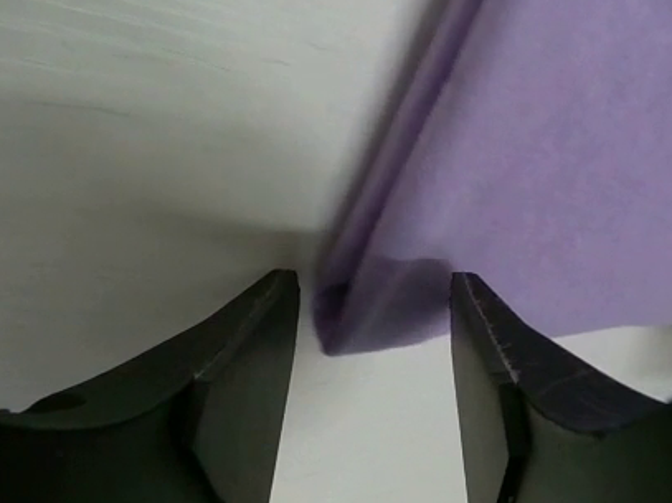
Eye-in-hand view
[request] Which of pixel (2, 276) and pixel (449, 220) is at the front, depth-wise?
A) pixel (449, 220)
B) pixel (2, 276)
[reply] B
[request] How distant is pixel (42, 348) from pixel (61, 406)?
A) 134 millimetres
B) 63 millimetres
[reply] B
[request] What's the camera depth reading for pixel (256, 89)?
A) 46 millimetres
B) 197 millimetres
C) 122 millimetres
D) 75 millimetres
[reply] C
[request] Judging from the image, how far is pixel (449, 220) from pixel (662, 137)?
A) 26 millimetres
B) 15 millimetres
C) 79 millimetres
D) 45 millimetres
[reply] C
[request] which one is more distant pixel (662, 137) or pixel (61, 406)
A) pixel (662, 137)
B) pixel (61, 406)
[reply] A
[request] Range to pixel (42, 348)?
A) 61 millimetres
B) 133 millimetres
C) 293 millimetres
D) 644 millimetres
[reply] B
